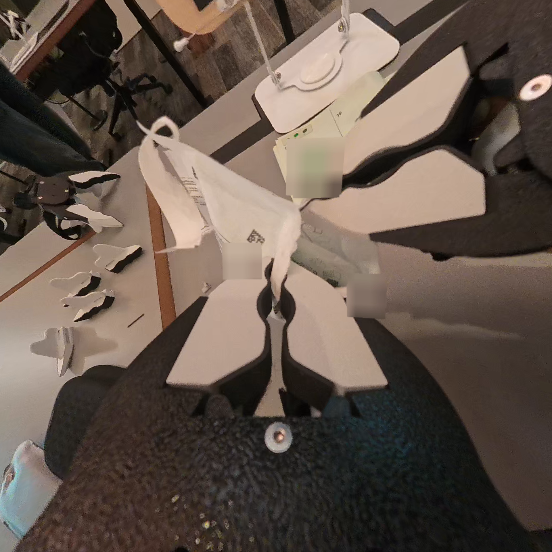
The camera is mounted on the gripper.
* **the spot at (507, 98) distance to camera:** 8cm
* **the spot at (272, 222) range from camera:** 13cm
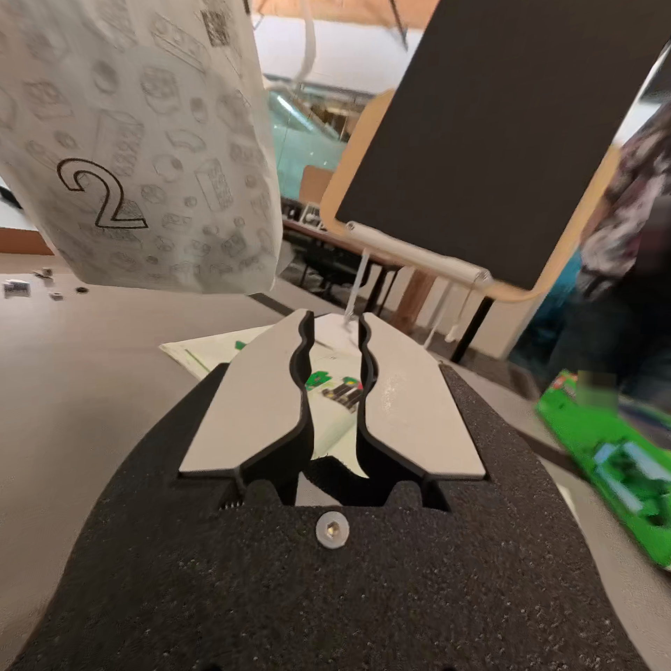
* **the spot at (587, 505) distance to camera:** 28cm
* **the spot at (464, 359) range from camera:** 305cm
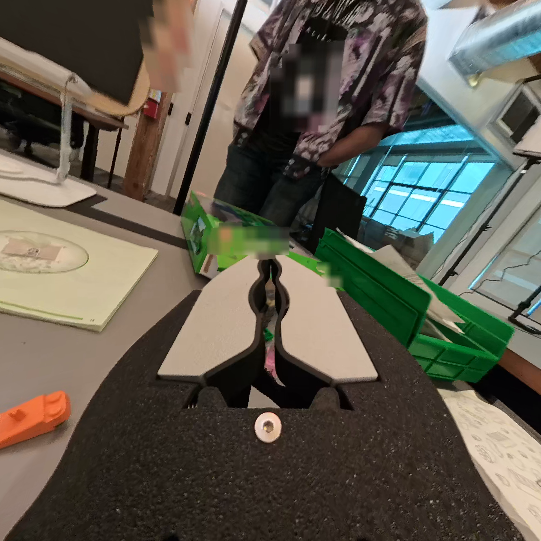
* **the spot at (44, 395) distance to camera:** 12cm
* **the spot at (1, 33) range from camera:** 28cm
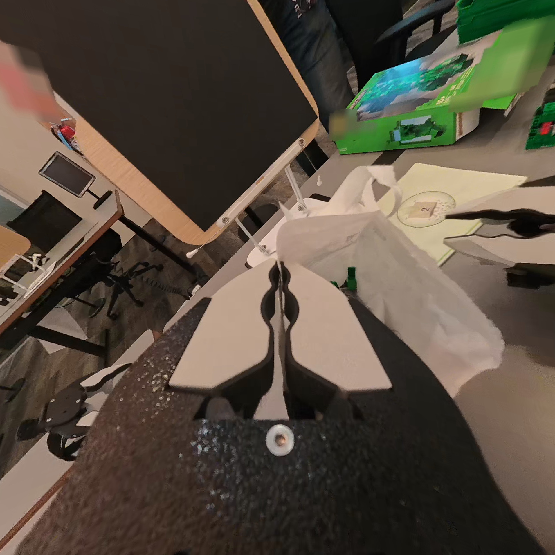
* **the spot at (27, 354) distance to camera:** 304cm
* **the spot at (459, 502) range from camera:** 4cm
